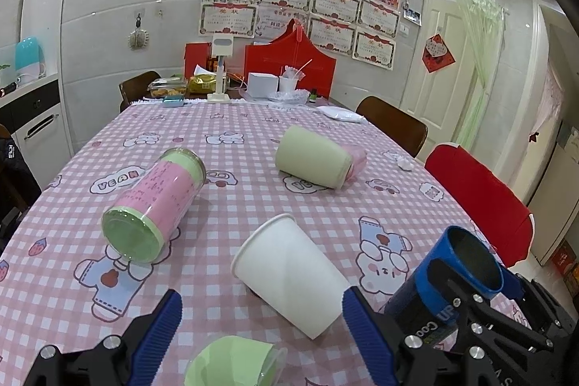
width of the white paper cup at x=287, y=275 in scene (centimeters): 5.7
est. distance the blue cup at x=421, y=292 to the white paper cup at x=287, y=275 (centimeters): 9.8
max dimension of the white paper cup at x=287, y=275 (centimeters): 8.6
the blue cup at x=421, y=292 or the small green cup at x=234, y=375 farther away: blue cup
